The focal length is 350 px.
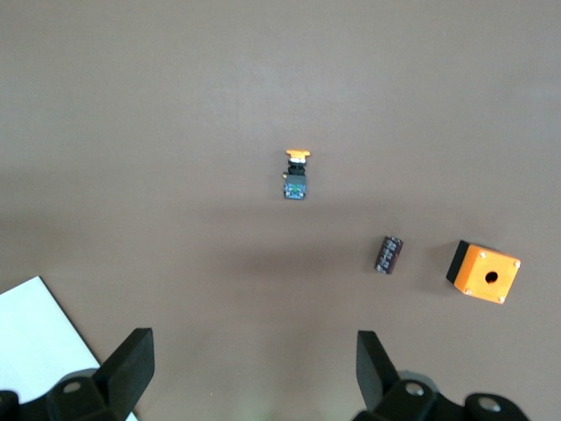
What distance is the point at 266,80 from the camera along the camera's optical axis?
0.560 metres

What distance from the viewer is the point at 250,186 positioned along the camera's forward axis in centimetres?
59.5

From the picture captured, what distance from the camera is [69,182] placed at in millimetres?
598

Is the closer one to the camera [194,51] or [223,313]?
[194,51]

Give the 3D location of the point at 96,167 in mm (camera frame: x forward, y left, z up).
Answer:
(592, 316, 74)

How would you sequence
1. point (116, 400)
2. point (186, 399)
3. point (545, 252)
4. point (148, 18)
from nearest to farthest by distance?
point (116, 400), point (148, 18), point (545, 252), point (186, 399)

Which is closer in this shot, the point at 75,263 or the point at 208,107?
the point at 208,107

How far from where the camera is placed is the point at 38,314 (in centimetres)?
59.7

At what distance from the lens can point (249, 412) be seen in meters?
0.684

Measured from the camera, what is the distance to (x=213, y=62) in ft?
1.821

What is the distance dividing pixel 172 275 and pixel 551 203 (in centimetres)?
68.0

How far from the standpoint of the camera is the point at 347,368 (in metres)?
0.661

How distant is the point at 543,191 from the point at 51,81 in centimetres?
84.8

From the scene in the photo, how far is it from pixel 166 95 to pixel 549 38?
24.19 inches

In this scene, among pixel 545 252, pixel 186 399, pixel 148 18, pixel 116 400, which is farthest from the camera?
pixel 186 399

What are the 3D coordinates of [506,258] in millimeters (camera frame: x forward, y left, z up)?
(549, -363, -77)

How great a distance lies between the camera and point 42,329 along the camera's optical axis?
0.592 meters

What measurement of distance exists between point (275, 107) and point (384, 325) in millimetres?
440

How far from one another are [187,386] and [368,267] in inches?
16.64

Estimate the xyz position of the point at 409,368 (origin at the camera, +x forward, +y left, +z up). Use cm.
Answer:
(65.9, -24.8, -30.5)

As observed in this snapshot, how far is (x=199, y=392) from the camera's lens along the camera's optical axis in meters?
0.677

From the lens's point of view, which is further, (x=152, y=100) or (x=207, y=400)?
(x=207, y=400)

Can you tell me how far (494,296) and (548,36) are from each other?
16.56 inches
